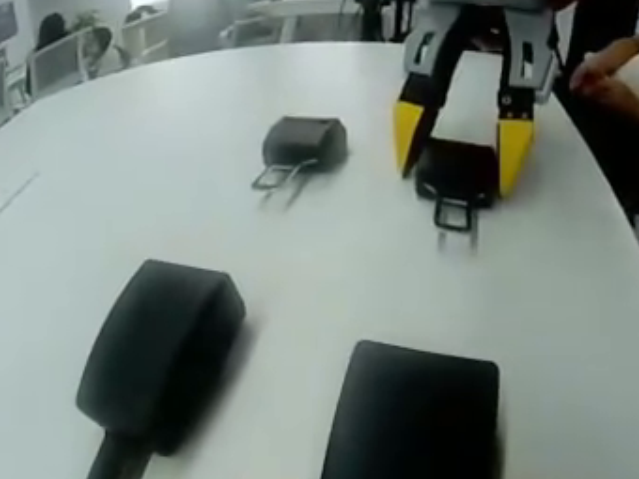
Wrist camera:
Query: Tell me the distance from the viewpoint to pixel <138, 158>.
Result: about 341 millimeters
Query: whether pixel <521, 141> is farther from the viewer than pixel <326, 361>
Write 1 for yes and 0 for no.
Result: 1
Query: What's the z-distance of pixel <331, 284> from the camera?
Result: about 191 millimeters
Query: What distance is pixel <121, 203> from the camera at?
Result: about 280 millimeters
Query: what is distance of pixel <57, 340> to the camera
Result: about 181 millimeters
